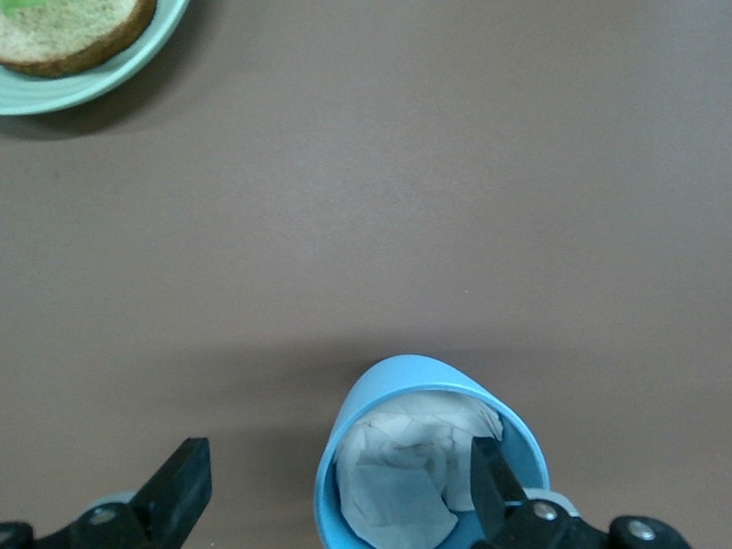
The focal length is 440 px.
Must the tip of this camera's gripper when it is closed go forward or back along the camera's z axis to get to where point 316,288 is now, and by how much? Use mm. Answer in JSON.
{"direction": "forward", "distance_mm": 79}

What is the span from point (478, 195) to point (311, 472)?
0.180m

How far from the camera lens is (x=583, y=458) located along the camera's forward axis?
0.818 feet

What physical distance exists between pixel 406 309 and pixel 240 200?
0.108 metres

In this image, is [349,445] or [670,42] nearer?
[349,445]

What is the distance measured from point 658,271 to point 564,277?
0.176 ft

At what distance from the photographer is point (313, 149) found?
24.2 cm

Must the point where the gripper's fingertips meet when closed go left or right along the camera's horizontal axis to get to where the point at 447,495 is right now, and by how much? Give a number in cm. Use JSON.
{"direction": "right", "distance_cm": 4.2}

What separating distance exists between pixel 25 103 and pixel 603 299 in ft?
1.058

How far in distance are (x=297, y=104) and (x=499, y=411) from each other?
7.29 inches

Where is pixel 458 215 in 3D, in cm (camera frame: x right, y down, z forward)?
(4.9, -3.5, 24.4)

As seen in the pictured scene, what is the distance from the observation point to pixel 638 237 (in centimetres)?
24.6

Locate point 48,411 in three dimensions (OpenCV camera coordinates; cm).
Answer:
(-17.8, 7.3, 24.3)

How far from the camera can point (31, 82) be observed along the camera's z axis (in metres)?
0.230

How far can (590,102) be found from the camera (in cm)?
24.4

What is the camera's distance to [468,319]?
9.67 inches

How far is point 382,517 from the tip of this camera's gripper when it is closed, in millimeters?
33

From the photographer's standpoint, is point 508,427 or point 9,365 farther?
point 9,365

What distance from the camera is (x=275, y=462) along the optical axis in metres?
0.246

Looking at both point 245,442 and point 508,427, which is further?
point 245,442

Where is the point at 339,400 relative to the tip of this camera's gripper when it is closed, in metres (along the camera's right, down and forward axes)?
(-0.007, 0.005, 0.081)

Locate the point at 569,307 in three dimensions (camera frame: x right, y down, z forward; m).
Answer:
(0.111, 0.015, 0.247)

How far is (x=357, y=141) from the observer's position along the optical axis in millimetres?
242

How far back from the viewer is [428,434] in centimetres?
17.4

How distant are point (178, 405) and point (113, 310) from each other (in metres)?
0.063
